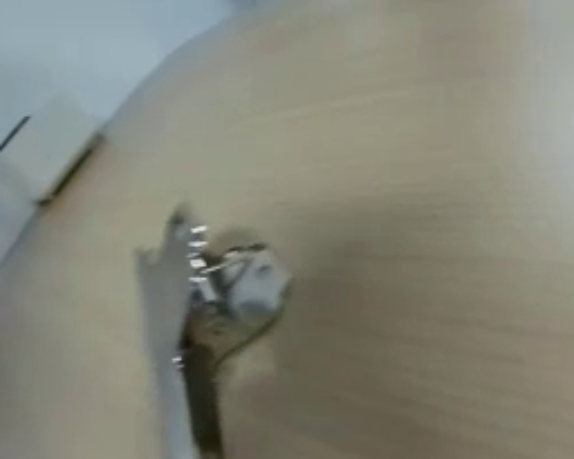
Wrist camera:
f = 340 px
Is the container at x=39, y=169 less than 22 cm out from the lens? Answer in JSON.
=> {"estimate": false}
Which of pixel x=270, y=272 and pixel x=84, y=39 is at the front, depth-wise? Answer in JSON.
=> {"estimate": "pixel x=270, y=272"}
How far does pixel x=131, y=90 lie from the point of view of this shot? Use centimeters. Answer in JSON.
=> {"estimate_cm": 80.7}
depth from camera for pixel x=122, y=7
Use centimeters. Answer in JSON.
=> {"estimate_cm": 77.9}
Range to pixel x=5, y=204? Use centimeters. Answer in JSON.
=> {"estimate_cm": 54.7}
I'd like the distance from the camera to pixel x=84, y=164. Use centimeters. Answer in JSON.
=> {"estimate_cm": 58.1}
